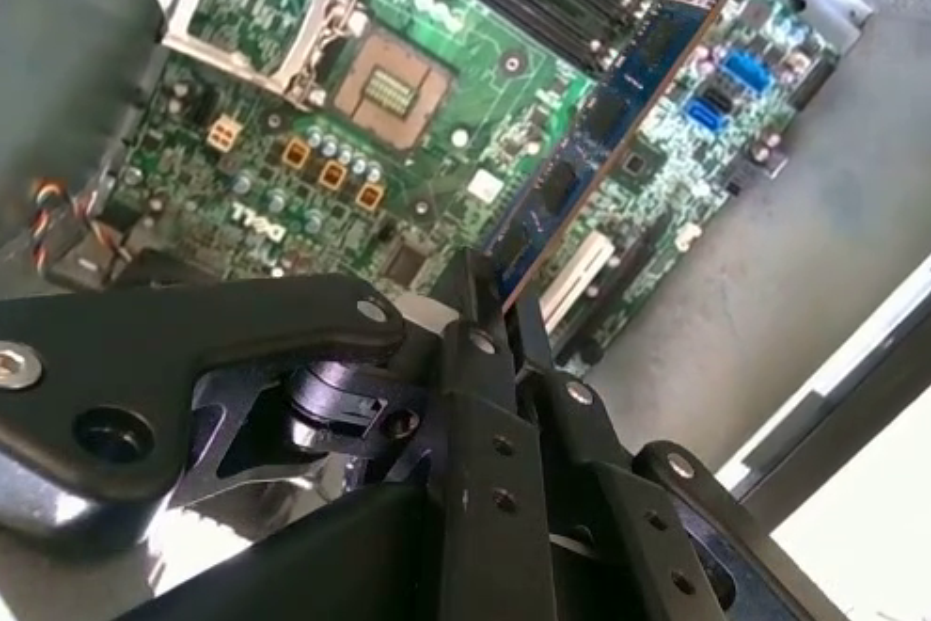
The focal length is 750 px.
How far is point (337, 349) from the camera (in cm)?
10.3
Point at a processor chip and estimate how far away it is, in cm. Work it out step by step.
Location: (394, 89)
Endpoints: (352, 65), (433, 115)
Span in the image = sqrt((433 - 352)^2 + (115 - 65)^2) = 95 px
Physical span: about 4.0 cm
Depth = focal length * physical span / span in the image = 750 * 4.0 / 95 = 31.6 cm
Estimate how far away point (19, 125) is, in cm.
22.5
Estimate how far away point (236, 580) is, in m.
0.07
